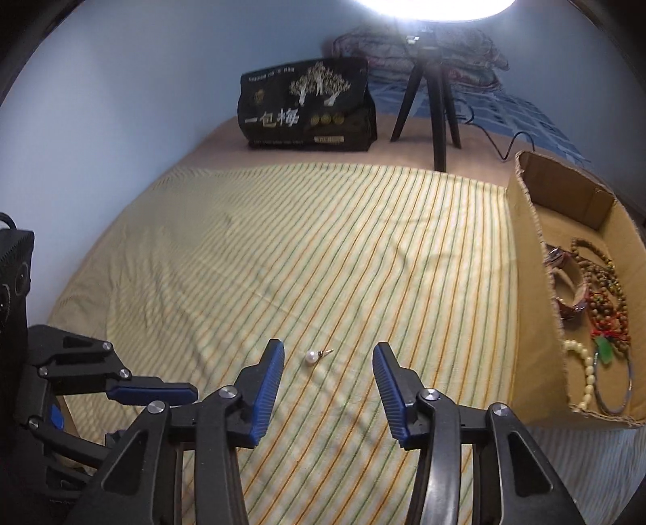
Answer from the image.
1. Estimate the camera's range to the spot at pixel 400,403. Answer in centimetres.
I'd say 7.3 centimetres.
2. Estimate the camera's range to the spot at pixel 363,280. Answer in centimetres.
I'd say 18.6 centimetres.
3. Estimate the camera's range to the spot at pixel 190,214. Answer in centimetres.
I'd say 29.4 centimetres.
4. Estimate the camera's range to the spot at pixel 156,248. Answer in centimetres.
I'd say 26.5 centimetres.
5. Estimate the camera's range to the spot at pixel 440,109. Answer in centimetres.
I'd say 23.1 centimetres.
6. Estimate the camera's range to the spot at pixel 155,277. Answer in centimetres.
I'd say 23.3 centimetres.
